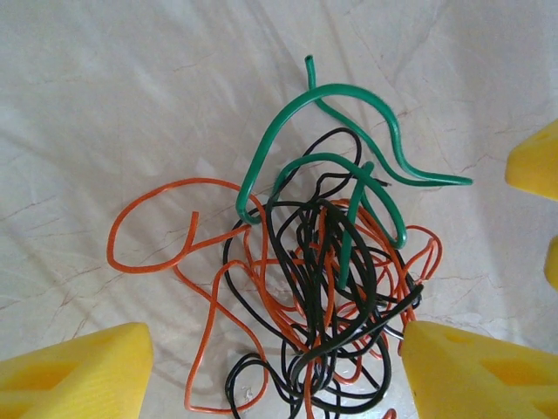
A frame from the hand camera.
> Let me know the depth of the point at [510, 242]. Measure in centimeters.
Roughly 25.1 centimeters.
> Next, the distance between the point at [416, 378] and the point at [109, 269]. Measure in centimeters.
About 9.8 centimeters.
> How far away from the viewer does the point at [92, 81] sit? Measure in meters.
Estimated at 0.105 meters.
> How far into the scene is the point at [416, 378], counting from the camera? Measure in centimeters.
Roughly 8.5 centimeters.
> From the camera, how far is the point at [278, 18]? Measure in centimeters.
13.4 centimeters.
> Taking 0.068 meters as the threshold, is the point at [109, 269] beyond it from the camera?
Yes
